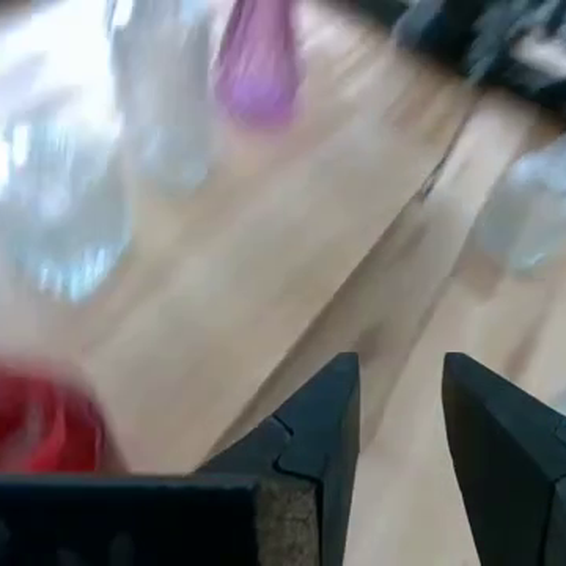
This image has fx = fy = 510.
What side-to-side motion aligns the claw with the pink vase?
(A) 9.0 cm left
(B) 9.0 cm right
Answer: (A) 9.0 cm left
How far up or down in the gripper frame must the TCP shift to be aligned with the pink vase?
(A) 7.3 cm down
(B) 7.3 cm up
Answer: (B) 7.3 cm up
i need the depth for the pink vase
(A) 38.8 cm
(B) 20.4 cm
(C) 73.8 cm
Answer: (A) 38.8 cm
